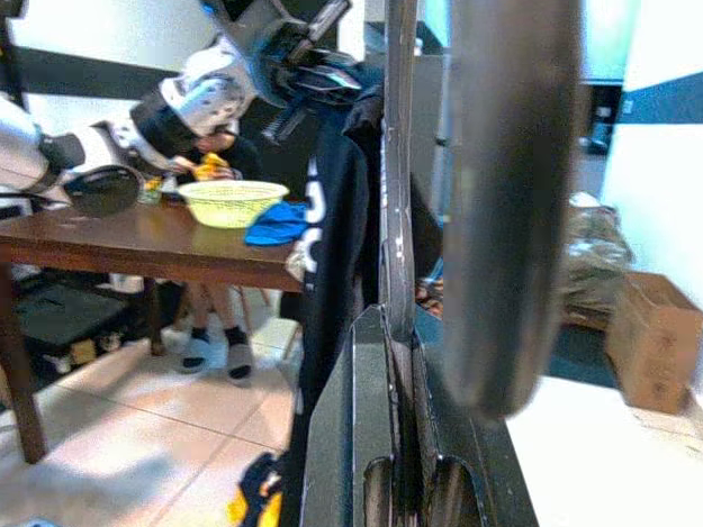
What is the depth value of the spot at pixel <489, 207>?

0.064 metres

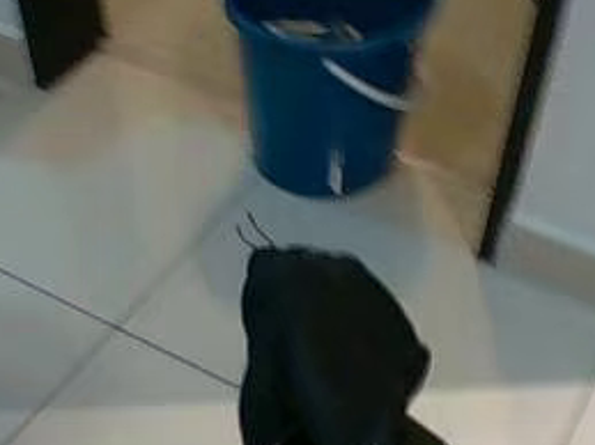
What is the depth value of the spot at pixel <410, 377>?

0.099 metres

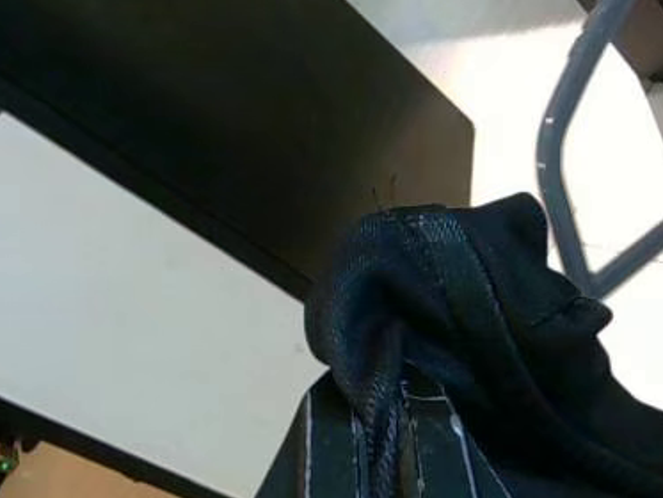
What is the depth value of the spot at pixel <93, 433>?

0.989 metres

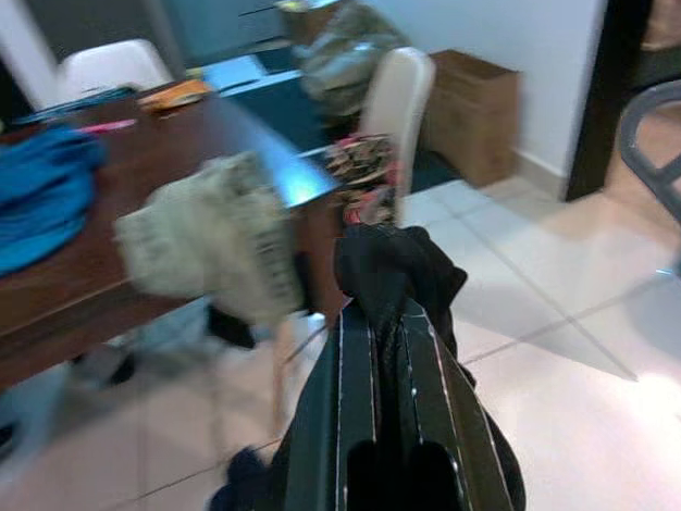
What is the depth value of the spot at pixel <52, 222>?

0.528 metres

